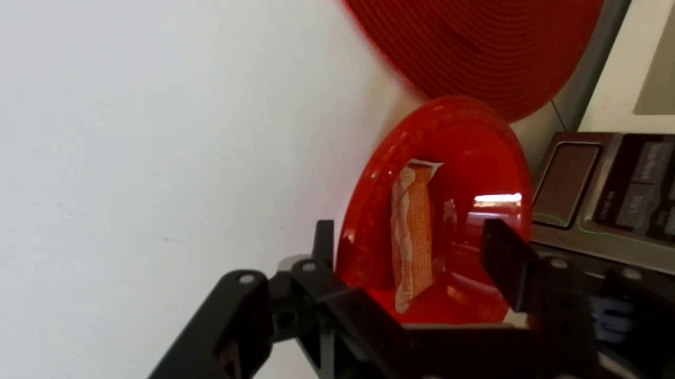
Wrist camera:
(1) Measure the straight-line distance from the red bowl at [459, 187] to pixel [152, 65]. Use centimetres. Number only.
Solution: 16.7
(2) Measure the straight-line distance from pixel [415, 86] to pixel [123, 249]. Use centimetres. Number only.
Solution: 16.2
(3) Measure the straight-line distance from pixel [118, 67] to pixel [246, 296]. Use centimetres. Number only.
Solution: 9.1
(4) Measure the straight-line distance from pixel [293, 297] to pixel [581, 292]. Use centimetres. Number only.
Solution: 7.8
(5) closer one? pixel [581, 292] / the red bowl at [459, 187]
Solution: pixel [581, 292]
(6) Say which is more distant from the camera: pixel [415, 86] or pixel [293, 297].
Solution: pixel [415, 86]
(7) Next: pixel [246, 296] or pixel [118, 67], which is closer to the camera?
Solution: pixel [246, 296]
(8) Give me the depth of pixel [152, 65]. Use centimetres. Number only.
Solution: 13.8
